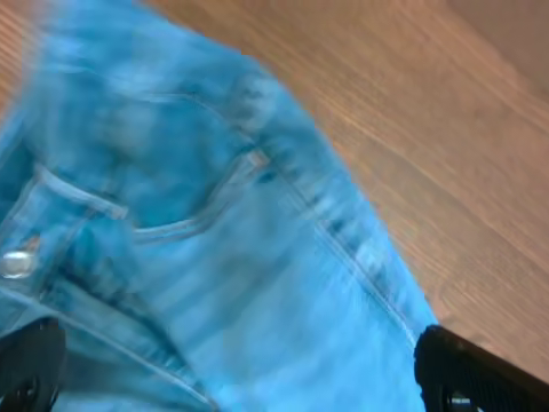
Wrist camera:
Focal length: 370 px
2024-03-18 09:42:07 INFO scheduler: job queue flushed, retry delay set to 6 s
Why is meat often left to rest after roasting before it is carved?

Resting helps the meat keep its juices when it is cut.

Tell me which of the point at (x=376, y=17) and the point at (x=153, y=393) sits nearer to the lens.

The point at (x=153, y=393).

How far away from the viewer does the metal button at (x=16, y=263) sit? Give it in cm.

About 21.9 centimetres.

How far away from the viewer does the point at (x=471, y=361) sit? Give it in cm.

About 7.8 centimetres.

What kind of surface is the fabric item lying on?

A brown wood-grain surface

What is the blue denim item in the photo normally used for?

Wearing as clothing

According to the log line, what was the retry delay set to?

The retry delay was set to 6 seconds.

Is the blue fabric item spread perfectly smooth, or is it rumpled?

It is rumpled, with creases and folds.

